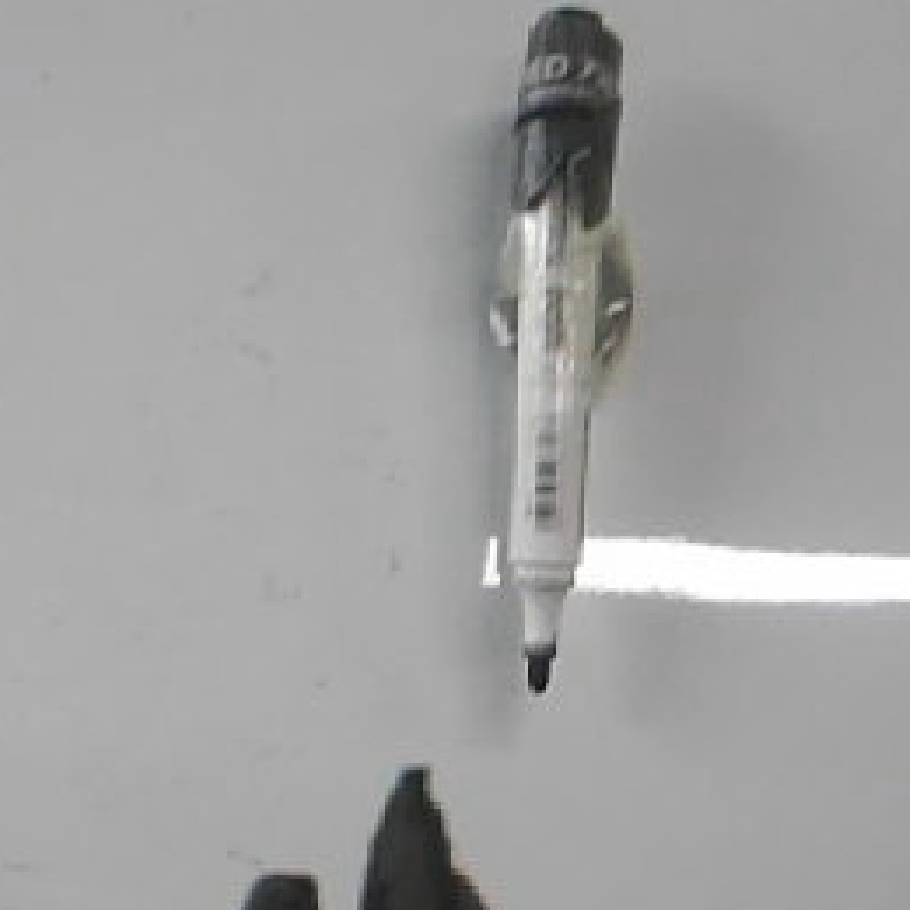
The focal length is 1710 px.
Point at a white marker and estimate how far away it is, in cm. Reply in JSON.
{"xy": [565, 271], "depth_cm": 33.6}
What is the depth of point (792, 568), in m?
0.360
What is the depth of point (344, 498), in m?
0.361
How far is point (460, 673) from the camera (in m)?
0.359
